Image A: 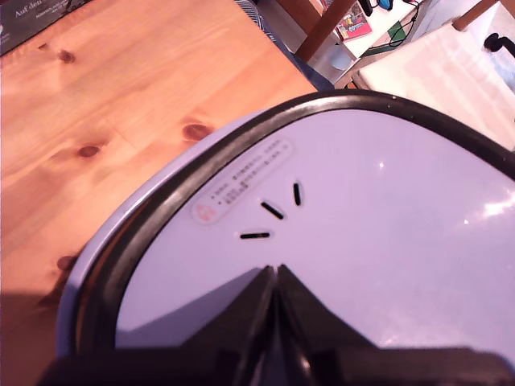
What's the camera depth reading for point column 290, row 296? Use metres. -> 0.10
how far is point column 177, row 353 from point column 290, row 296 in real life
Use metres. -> 0.05
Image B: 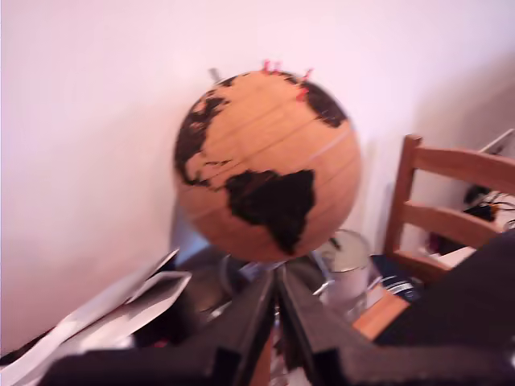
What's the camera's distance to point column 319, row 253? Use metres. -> 0.60
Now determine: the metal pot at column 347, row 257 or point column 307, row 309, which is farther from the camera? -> metal pot at column 347, row 257
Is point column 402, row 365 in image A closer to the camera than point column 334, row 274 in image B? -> Yes
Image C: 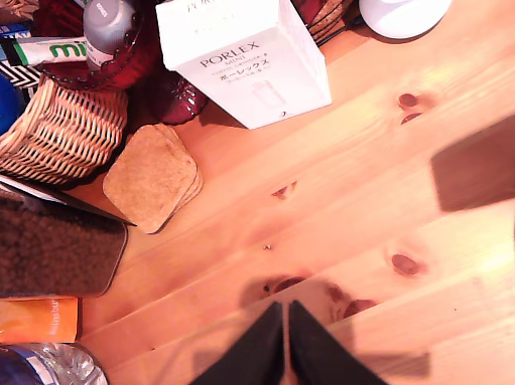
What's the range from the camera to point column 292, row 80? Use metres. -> 0.28
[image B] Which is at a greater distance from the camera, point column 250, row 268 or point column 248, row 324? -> point column 250, row 268
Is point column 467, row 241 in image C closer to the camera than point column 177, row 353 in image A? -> No
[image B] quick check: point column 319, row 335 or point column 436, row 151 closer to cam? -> point column 319, row 335
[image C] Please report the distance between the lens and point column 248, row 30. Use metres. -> 0.23
